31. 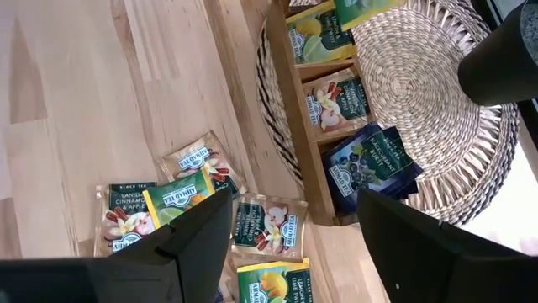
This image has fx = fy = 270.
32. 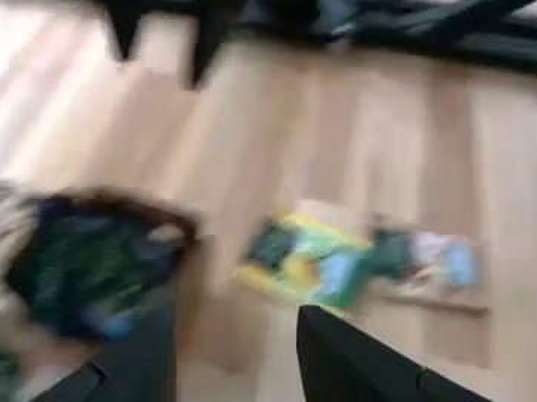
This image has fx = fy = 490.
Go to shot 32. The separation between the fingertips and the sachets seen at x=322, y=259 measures 8.9 inches.
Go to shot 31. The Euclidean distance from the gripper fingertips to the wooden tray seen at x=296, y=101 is 7.4 inches.
